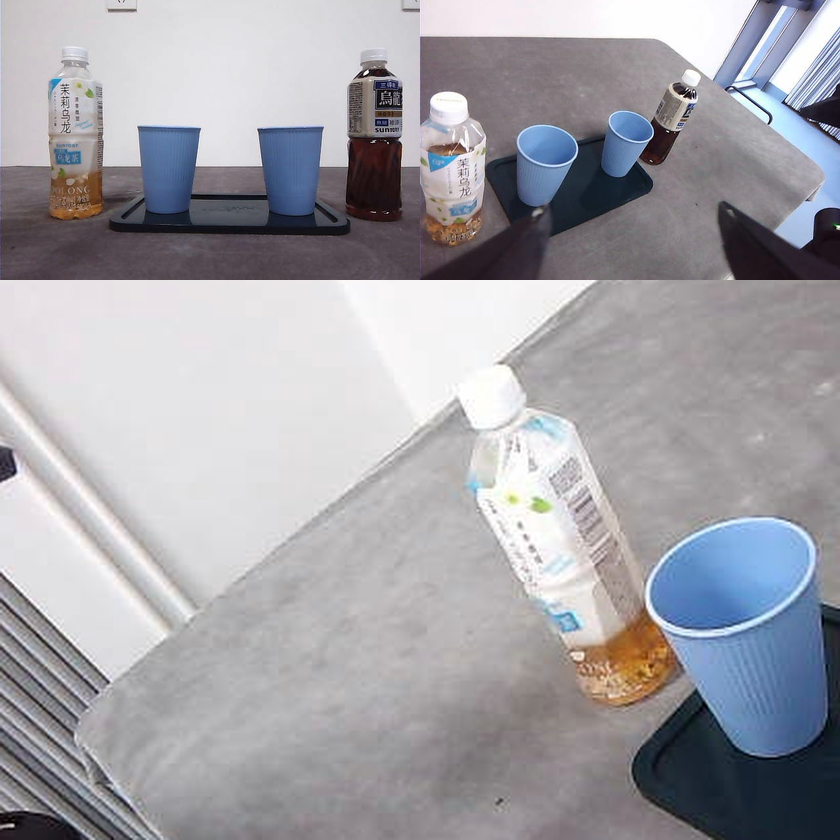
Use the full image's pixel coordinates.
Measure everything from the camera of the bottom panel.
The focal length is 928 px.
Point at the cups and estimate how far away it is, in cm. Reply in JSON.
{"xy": [744, 634], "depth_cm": 42.0}
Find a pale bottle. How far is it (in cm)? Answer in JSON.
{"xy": [562, 543], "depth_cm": 49.5}
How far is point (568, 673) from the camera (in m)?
0.612
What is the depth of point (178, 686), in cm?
80.0
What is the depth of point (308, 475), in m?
1.377
